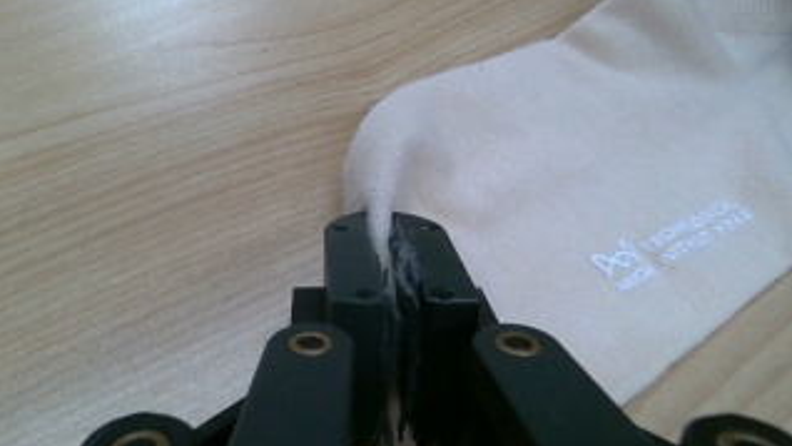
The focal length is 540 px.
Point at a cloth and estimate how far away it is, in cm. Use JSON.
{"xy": [623, 158], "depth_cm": 12.5}
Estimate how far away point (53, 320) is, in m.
0.11
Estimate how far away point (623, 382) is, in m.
0.10
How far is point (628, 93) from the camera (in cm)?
13.8
